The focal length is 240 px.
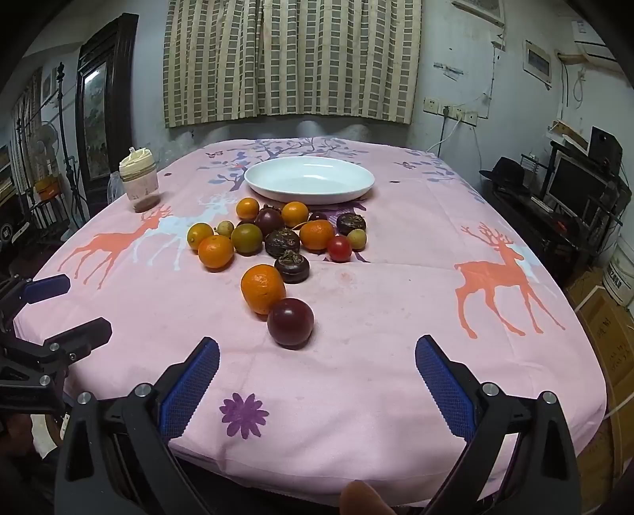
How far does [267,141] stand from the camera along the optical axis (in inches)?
31.95

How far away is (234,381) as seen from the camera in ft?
0.507

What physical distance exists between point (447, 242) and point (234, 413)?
34.1 centimetres

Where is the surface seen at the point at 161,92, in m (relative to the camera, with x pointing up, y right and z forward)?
(1.143, -1.012, 0.999)

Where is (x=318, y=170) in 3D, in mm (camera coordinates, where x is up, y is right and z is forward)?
(231, 0, 534)

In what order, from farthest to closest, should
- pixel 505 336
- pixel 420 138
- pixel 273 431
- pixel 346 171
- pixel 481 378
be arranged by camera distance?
1. pixel 420 138
2. pixel 346 171
3. pixel 505 336
4. pixel 481 378
5. pixel 273 431

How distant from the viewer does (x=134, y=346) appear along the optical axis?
17.4cm

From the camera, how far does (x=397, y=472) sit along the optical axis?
10.8 centimetres

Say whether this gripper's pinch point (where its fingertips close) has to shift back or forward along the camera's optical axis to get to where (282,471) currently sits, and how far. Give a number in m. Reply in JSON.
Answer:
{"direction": "back", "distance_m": 0.018}

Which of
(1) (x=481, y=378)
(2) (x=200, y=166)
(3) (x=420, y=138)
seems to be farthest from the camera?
(3) (x=420, y=138)

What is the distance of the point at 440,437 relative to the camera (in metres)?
0.123

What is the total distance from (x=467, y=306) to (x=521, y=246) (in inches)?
9.39

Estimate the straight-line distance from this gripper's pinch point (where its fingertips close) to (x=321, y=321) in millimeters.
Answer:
89

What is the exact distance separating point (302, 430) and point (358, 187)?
0.435m

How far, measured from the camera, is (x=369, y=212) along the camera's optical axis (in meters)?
0.390

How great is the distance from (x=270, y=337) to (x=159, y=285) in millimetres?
157

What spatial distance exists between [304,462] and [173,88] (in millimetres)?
1697

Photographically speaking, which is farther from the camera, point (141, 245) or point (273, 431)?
point (141, 245)

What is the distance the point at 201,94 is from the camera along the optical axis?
99.2cm

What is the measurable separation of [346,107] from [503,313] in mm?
1220

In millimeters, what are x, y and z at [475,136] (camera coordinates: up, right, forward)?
(779, 914, 1047)

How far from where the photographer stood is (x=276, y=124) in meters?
1.167

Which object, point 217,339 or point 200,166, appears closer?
point 217,339

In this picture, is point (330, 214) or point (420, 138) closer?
point (330, 214)

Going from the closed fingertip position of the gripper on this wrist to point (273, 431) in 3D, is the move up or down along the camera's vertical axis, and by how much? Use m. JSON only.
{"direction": "down", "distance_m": 0.064}

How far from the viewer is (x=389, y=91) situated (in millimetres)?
925

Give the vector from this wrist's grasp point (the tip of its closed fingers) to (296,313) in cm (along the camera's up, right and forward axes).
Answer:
(0.3, -1.8, 5.5)
